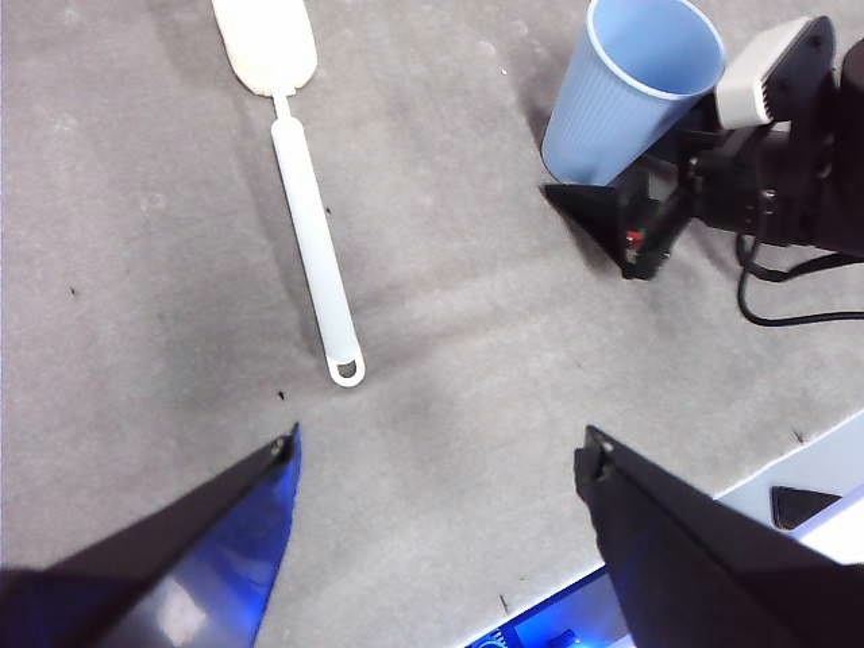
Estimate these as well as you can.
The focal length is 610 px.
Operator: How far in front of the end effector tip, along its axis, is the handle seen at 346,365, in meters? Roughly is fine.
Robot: The handle seen at 346,365 is 0.20 m ahead.
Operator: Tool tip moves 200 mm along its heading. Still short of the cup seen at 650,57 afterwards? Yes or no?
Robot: yes
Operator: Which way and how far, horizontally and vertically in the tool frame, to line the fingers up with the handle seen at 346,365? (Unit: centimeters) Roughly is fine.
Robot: Go 5 cm left and 7 cm down.
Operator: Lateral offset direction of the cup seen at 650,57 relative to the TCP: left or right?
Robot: Should be right.
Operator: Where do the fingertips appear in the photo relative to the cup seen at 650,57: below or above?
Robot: The fingertips appear below the cup seen at 650,57 in the photo.
